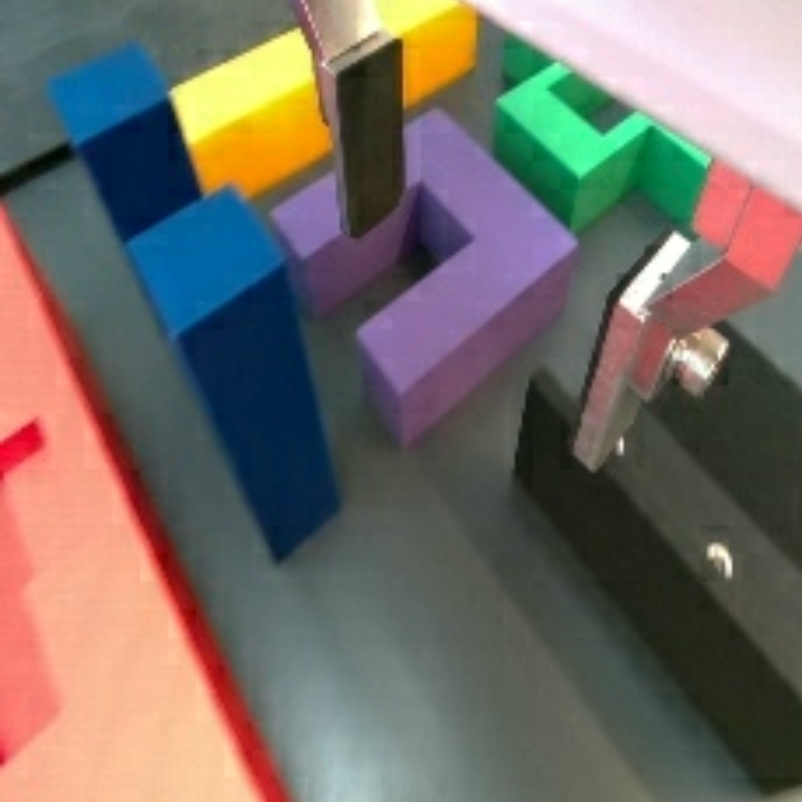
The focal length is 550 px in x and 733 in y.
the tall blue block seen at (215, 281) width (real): 1.1 inches
